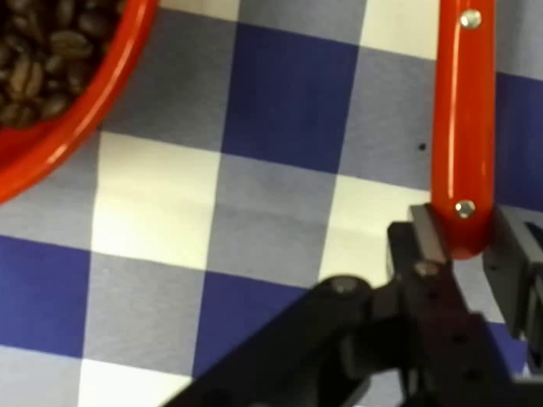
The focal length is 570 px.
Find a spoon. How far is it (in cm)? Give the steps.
Location: (463, 97)
Opposite edges: (436, 80), (495, 81)
Apparent size = √((495 − 436)² + (81 − 80)²) = 59 px
Actual size ≈ 1.5 cm
Distance = focal length × actual size / apparent size = 570 × 1.5 / 59 = 14.5 cm
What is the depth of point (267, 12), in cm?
18.0
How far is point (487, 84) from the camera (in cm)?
14.4
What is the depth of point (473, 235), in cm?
15.5
